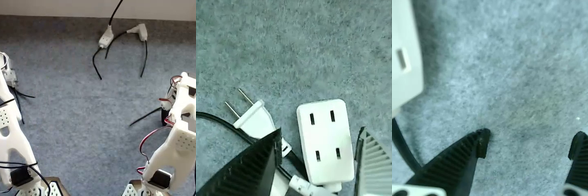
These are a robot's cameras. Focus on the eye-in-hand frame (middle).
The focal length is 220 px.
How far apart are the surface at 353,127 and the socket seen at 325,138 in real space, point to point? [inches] The distance separating the surface at 353,127 and the socket seen at 325,138 is roughly 1.0 inches.
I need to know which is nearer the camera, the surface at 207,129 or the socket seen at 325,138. Comparing the surface at 207,129 and the socket seen at 325,138, the smaller distance from the camera belongs to the socket seen at 325,138.
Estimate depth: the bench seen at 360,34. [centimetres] The bench seen at 360,34 is at a depth of 14.5 centimetres.
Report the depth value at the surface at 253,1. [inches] The surface at 253,1 is at a depth of 6.0 inches.
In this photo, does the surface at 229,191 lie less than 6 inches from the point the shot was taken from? Yes
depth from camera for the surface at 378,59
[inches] The estimated depth of the surface at 378,59 from the camera is 5.7 inches.
